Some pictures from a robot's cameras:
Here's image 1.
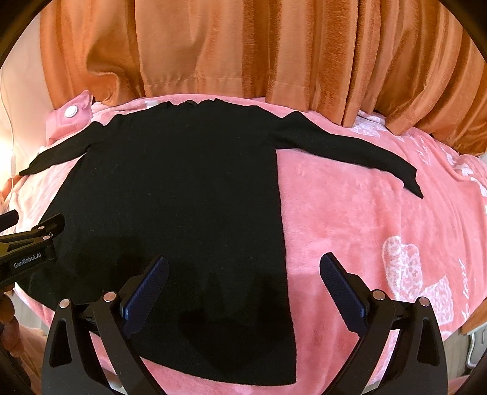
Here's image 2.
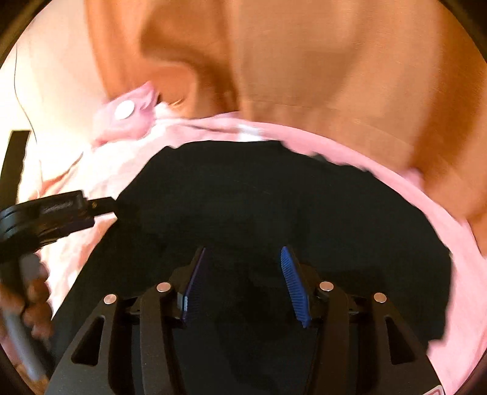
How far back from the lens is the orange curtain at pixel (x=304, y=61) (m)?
0.185
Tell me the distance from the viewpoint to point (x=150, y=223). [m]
0.207
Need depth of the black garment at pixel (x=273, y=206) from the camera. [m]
0.214
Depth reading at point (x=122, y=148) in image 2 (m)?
0.366
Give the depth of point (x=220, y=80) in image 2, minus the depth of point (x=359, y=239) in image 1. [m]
0.089
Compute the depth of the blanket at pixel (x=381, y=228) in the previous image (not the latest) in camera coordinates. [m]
0.216
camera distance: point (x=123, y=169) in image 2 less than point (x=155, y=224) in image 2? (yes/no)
No
